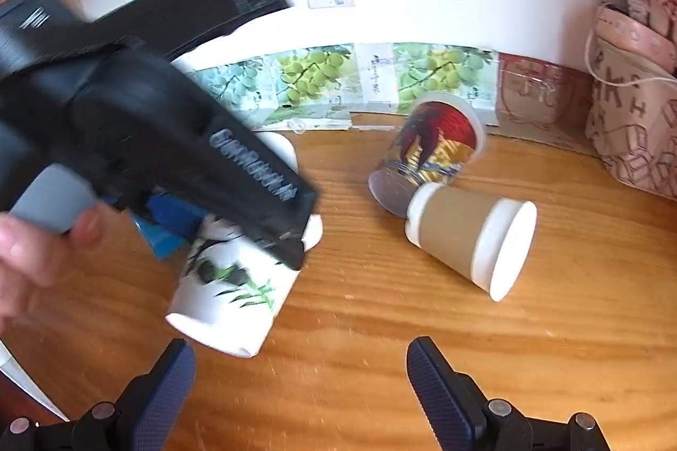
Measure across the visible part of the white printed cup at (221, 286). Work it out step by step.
True span ≈ 5.3 cm
Endpoints: (184, 267), (277, 314)
Span in pixels = sqrt((277 - 184)^2 + (314 - 267)^2) = 104 px
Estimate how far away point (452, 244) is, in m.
0.204
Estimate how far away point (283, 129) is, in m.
0.465
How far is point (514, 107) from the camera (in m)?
0.383
